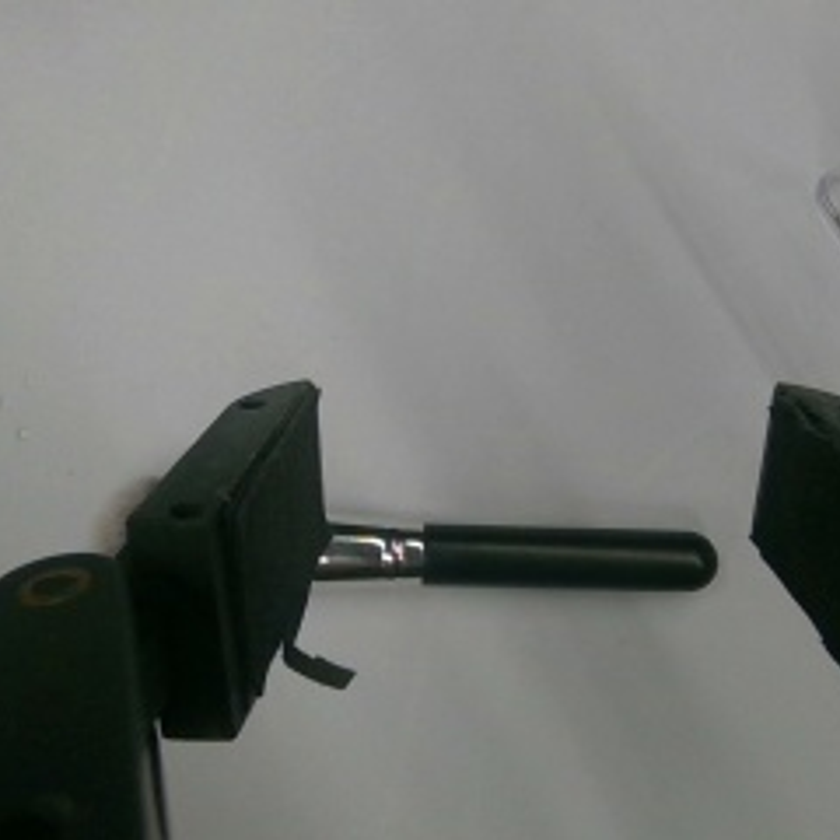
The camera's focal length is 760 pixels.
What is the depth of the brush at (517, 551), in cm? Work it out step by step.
Real size ≈ 1.5 cm
Endpoints: (517, 587), (518, 527)
Size in pixels = √((518 − 517)² + (587 − 527)²) = 60 px
Distance from the camera = focal length × real size / size in pixels = 760 × 1.5 / 60 = 19.0 cm
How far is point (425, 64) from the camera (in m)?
0.236
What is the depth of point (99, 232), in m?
0.222
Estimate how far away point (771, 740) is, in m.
0.209
